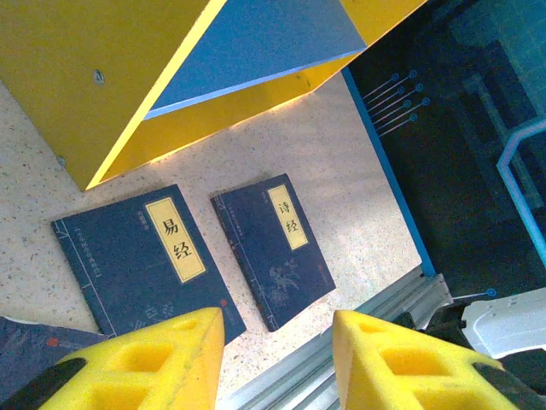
Question: In the frame, are the jaws right or left of the navy book near column 266, row 226?
Answer: right

Question: Say whether the navy book near column 266, row 226 appears up or down from the blue board near column 258, row 42 in the image.
Answer: down

Question: Is rightward gripper motion going to take it toward the blue board near column 258, row 42? Answer yes or no.
Answer: no

Question: Would going 240 mm forward take the gripper's fingertips beyond the navy book near column 266, row 226? Answer yes or no.
Answer: no

